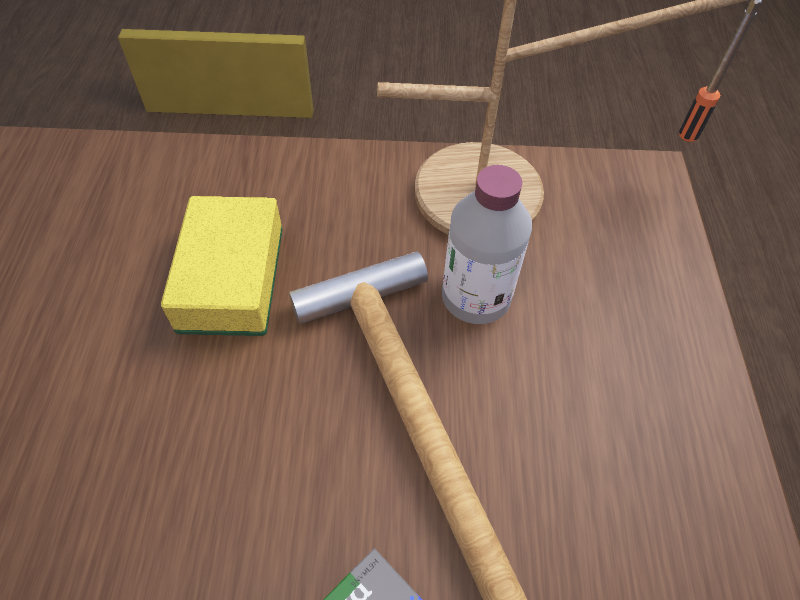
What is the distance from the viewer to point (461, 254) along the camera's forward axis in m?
0.458

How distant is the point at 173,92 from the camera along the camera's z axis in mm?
1934

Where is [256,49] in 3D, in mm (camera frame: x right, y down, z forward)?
(-402, -703, 1801)

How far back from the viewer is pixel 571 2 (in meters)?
2.381

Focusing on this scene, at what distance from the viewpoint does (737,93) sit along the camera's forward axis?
6.895ft

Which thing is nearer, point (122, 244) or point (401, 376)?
point (401, 376)

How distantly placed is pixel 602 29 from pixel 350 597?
41.7cm

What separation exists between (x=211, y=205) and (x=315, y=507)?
0.258m

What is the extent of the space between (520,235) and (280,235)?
221 mm

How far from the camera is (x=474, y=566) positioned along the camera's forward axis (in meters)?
0.396

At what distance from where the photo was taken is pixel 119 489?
1.441ft

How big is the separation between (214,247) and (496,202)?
22.7 cm

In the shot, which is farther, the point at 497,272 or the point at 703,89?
the point at 703,89

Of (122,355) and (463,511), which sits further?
(122,355)

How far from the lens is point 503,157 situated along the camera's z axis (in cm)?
60.7

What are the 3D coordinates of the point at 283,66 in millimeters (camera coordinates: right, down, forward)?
(-335, -671, 1844)

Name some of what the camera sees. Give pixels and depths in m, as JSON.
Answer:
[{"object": "hammer", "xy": [416, 409], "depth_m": 0.448}, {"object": "screwdriver", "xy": [710, 93], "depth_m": 0.521}]

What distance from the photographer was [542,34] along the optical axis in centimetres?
226.6
